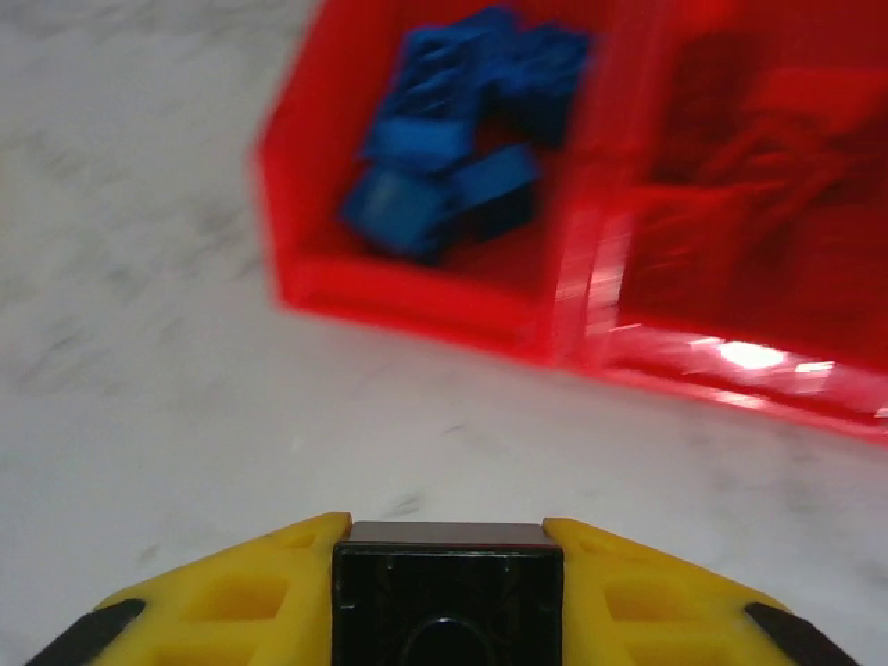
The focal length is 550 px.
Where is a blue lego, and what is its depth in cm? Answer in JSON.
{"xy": [494, 188], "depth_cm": 22.3}
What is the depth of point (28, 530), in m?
0.247
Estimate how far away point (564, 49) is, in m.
0.227
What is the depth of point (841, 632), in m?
0.185
